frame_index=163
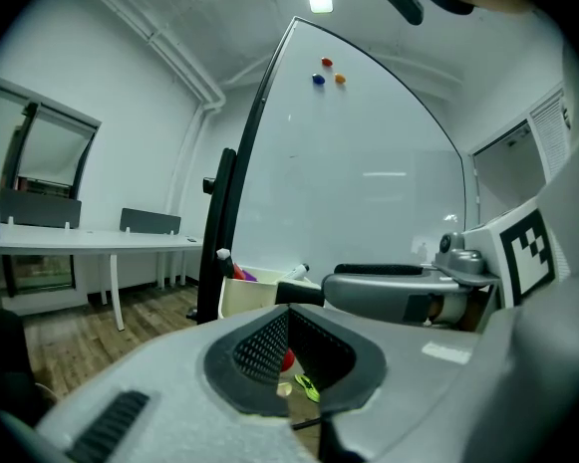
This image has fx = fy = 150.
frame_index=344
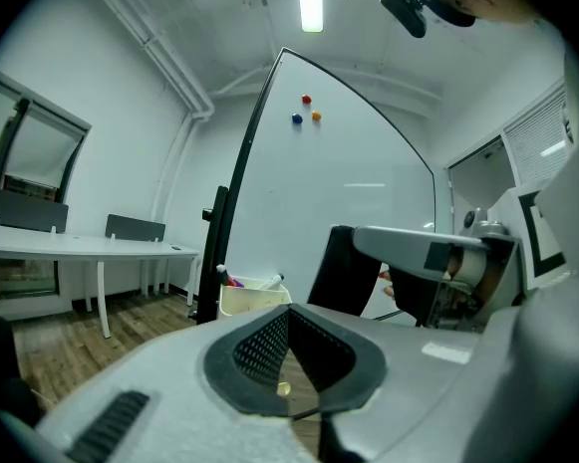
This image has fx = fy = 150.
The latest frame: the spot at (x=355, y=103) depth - 0.450 meters.
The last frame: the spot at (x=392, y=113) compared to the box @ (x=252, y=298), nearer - The box @ (x=252, y=298).
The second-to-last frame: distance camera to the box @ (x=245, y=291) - 0.168 meters.
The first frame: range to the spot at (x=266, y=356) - 0.070 meters.
